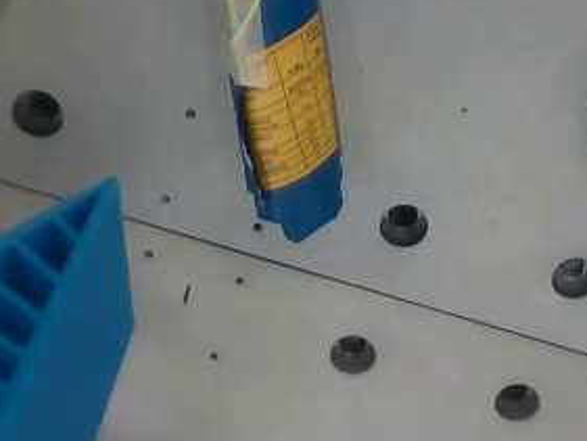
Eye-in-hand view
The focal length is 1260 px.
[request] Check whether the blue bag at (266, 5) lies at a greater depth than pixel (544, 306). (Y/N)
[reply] N
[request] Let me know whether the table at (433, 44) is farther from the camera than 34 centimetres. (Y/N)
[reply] Y
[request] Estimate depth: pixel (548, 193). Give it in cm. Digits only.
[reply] 46.5
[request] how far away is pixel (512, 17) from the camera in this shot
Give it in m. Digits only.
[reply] 0.437
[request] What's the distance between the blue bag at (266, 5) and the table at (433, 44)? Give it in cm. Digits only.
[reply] 6.9
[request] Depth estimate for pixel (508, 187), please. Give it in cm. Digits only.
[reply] 46.6
